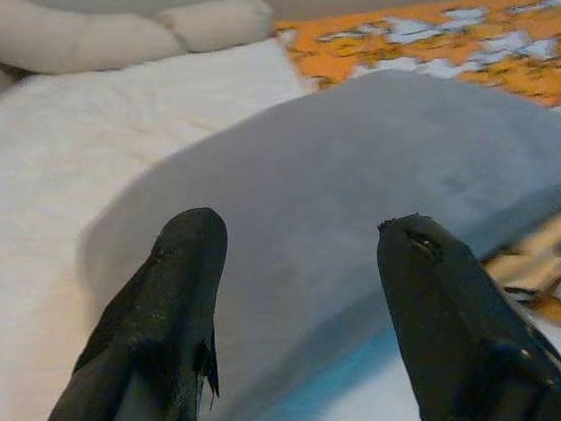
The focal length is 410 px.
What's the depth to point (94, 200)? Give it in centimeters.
52.2cm
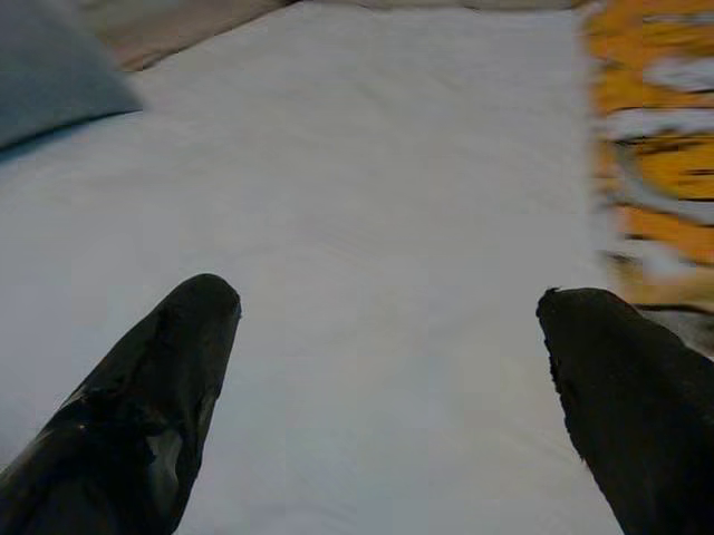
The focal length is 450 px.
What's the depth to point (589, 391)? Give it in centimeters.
8.0cm
